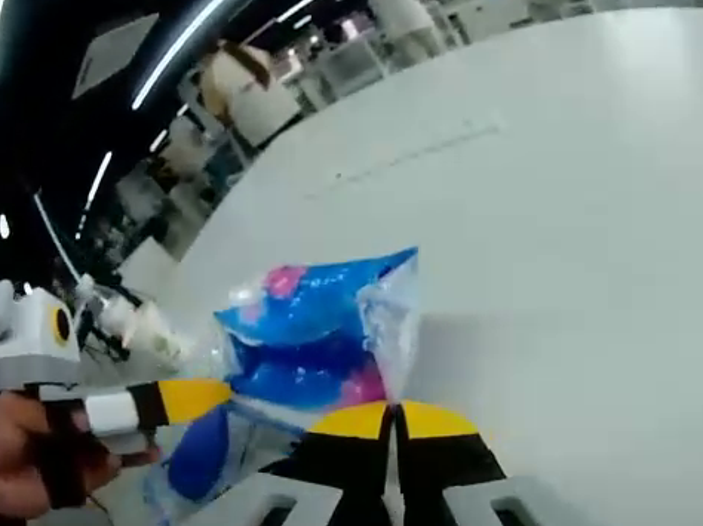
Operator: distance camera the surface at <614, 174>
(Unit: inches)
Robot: About 6.8 inches from the camera.
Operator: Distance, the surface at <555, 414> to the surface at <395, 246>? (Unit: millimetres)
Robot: Approximately 187 millimetres.
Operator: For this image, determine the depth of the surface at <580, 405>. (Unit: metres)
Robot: The depth is 0.108 metres.
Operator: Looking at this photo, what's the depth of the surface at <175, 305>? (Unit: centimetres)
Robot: Close to 51.8 centimetres.
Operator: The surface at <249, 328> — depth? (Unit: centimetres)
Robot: 18.4 centimetres.
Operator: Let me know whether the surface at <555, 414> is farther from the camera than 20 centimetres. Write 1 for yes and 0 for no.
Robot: 0
